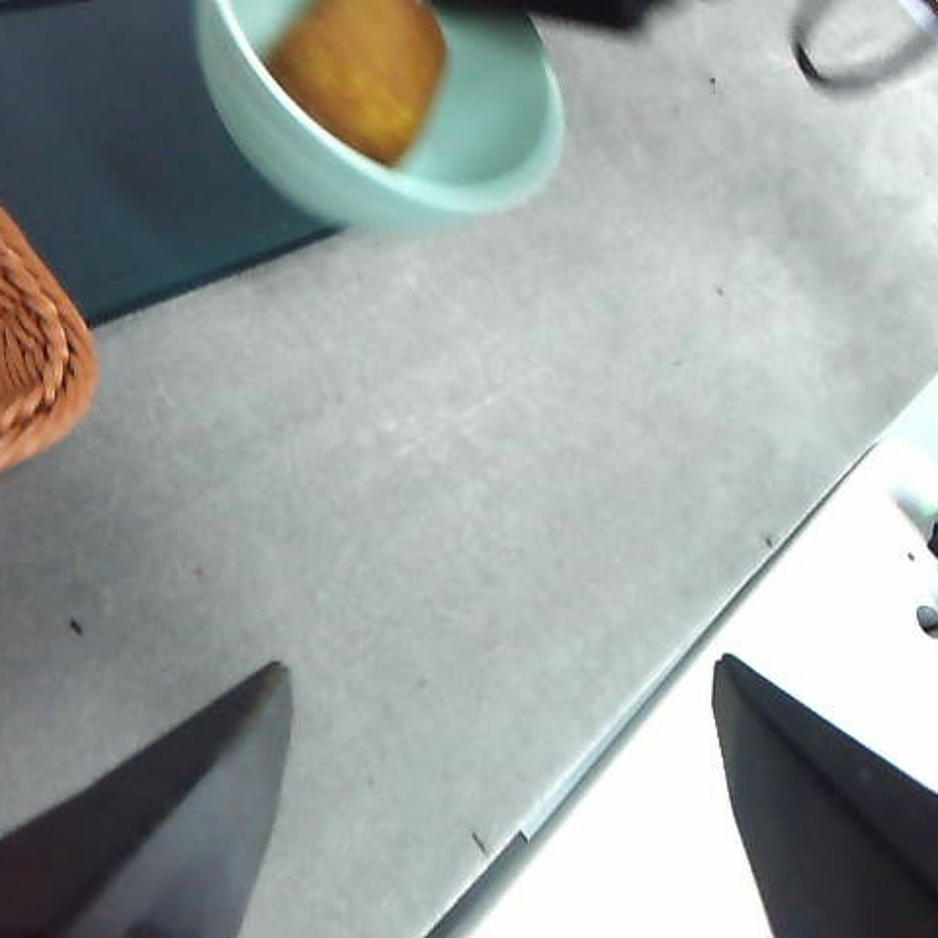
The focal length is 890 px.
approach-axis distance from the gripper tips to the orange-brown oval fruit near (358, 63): 240 mm
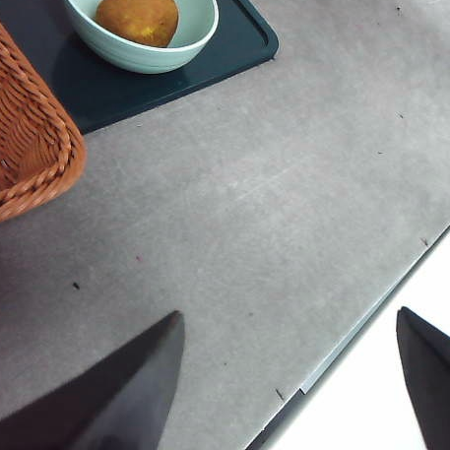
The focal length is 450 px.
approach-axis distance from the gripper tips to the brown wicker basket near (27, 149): 176 mm
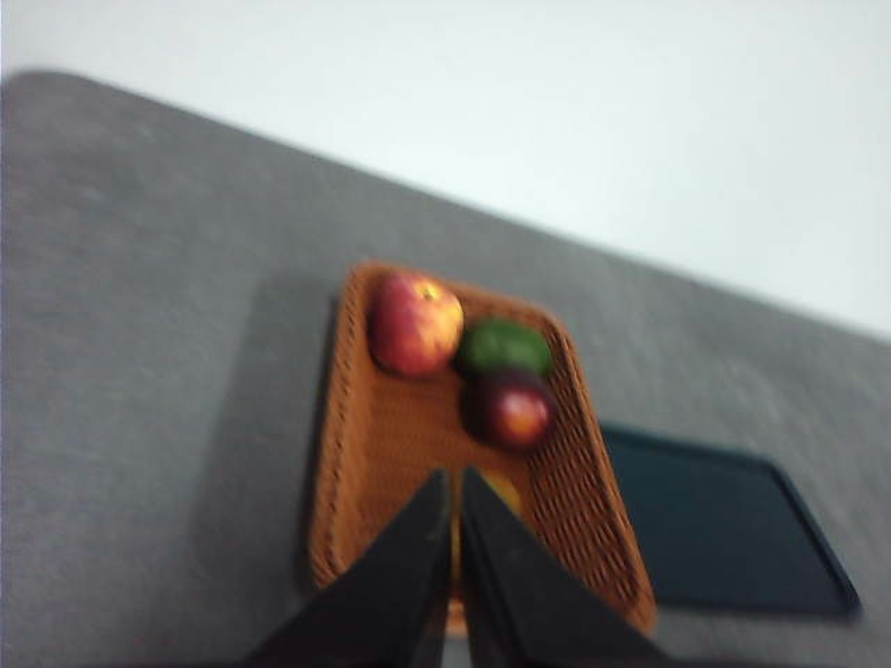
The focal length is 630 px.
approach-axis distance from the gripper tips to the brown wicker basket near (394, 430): 289 mm
